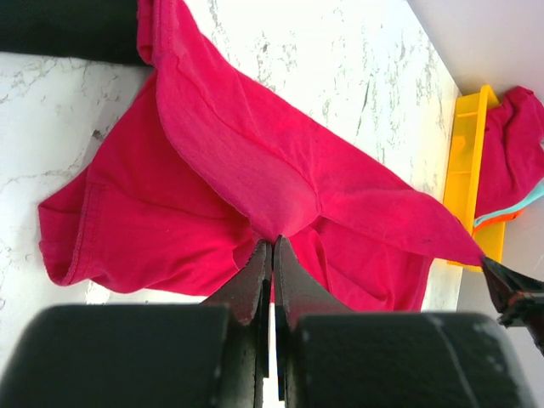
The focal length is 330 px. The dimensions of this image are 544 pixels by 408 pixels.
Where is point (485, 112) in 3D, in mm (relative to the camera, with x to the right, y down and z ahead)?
(433, -193, 683)

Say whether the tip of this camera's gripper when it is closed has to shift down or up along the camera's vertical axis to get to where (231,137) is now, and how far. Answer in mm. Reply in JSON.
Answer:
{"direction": "up", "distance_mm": 76}

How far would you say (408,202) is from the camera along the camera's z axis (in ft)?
1.750

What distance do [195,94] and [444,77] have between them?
595 mm

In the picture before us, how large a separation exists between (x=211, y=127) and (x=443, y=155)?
566mm

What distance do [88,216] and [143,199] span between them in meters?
0.043

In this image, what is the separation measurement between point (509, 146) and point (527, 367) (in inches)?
18.61

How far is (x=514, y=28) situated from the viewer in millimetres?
553

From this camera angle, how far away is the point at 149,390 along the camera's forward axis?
29 mm

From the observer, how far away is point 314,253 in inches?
15.42

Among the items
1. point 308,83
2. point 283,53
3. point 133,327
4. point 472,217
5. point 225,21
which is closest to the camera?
point 133,327

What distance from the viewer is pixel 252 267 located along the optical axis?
0.106 metres

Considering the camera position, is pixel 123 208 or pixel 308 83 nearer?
pixel 123 208

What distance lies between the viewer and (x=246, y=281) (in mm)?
94

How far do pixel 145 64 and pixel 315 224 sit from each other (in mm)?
249

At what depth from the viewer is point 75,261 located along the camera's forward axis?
215 mm

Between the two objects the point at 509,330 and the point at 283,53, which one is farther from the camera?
the point at 509,330

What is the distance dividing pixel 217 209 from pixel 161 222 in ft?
0.172

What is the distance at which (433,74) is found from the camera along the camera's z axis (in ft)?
2.054

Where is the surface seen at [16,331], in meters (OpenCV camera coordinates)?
(-0.168, 0.082, 0.213)

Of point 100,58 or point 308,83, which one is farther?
point 308,83

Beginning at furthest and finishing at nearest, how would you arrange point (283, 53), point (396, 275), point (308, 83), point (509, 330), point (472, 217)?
1. point (509, 330)
2. point (472, 217)
3. point (396, 275)
4. point (308, 83)
5. point (283, 53)

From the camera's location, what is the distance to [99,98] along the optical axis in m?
0.240

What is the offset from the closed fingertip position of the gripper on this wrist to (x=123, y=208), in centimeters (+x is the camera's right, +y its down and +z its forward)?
(-11.4, -1.6, 10.0)

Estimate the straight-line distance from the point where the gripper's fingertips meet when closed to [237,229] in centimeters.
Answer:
17.5

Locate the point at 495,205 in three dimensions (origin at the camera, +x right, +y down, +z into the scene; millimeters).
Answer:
(472, -1, 714)

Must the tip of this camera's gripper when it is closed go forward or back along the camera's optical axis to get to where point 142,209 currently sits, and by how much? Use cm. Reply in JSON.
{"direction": "forward", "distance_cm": 11.1}
